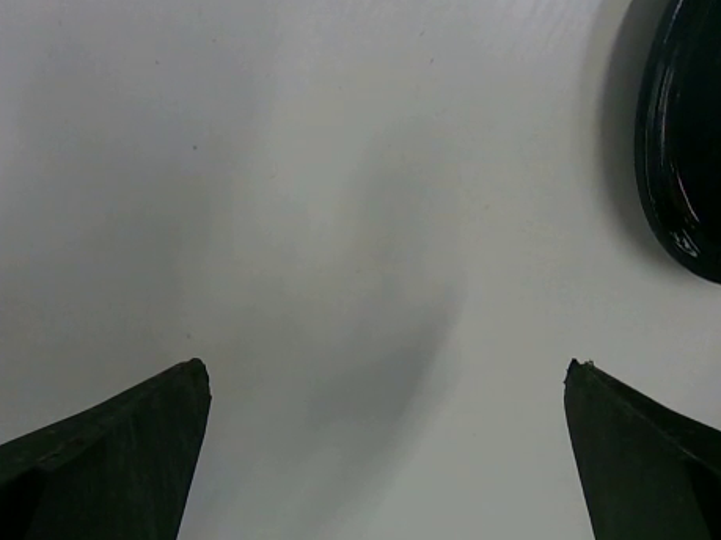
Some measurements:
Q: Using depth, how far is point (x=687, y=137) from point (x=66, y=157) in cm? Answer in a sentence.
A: The vector from point (x=687, y=137) to point (x=66, y=157) has a length of 18.5 centimetres.
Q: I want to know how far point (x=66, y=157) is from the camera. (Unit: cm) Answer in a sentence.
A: From the lens, point (x=66, y=157) is about 16.8 centimetres away.
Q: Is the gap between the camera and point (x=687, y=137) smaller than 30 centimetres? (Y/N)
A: Y
